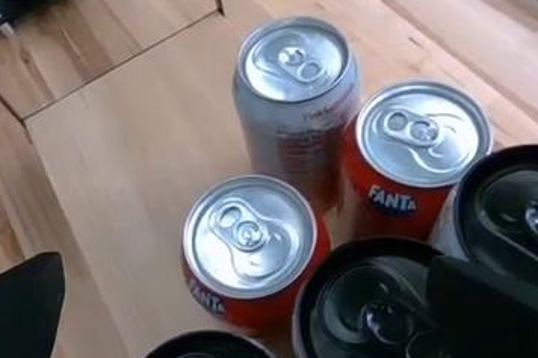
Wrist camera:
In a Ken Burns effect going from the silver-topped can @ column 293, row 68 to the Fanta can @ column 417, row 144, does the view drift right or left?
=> right
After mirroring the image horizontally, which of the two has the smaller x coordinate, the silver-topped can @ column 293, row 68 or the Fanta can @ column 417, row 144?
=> the Fanta can
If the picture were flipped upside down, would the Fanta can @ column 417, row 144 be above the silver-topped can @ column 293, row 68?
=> yes
